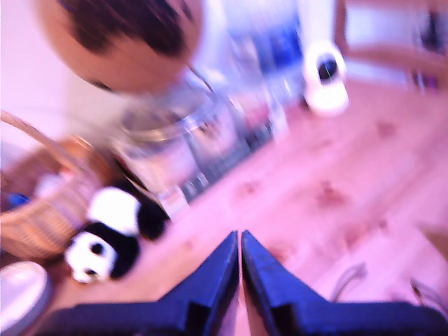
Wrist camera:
> Is the panda toy @ (x=101, y=253) small enough across to fit a 0.05 m opening? Yes or no?
no
> How far away does the wicker basket @ (x=38, y=229) sit from the point where this was shot?
around 0.482 m
